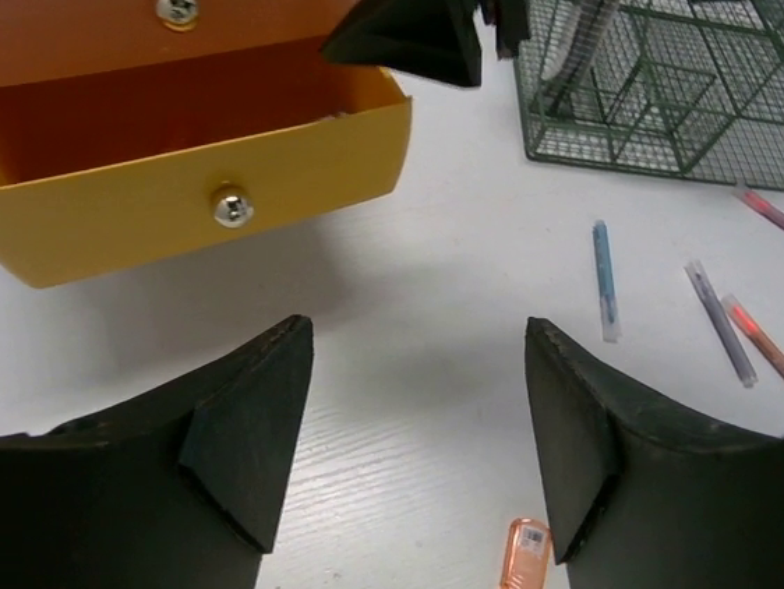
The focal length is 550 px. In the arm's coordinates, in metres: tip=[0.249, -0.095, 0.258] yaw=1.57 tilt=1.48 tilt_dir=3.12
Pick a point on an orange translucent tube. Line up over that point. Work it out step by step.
Orange translucent tube: at (528, 549)
Spot straight below the gripper: (351, 505)
Gap right in the picture ≈ 0.116 m
Gap up in the picture ≈ -0.023 m
Picture right, in the arm's axes = (cos(yaw), sin(yaw)) = (cos(1.57), sin(1.57)) = (0.001, 1.000)
Picture up, in the arm's axes = (-sin(yaw), cos(yaw)) = (-1.000, 0.001)
Move = gap right × picture right + gap up × picture up = 0.116 × (0.001, 1.000) + (-0.023) × (-1.000, 0.001) = (0.023, 0.116) m
New position = tip + move = (0.249, -0.095) + (0.023, 0.116) = (0.272, 0.021) m
Length of the move = √(0.023² + 0.116²) = 0.118 m
Lined up before the move (within 0.02 m)? 0.118 ≥ 0.02, so no
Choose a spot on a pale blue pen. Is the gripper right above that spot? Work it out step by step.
Pale blue pen: at (600, 233)
Spot straight below the gripper: (351, 505)
Gap right in the picture ≈ 0.207 m
Gap up in the picture ≈ 0.241 m
Picture right, in the arm's axes = (cos(yaw), sin(yaw)) = (cos(1.57), sin(1.57)) = (0.001, 1.000)
Picture up, in the arm's axes = (-sin(yaw), cos(yaw)) = (-1.000, 0.001)
Move = gap right × picture right + gap up × picture up = 0.207 × (0.001, 1.000) + 0.241 × (-1.000, 0.001) = (-0.241, 0.207) m
New position = tip + move = (0.249, -0.095) + (-0.241, 0.207) = (0.008, 0.112) m
Length of the move = √((-0.241)² + 0.207²) = 0.318 m
Lined up (within 0.02 m)? 0.318 ≥ 0.02, so no
